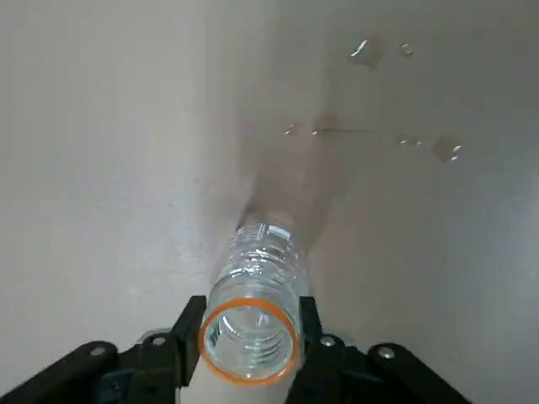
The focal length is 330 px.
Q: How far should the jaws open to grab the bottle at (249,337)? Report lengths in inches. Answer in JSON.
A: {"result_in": 1.6}
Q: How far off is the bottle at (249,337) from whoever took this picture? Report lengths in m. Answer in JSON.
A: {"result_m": 0.143}
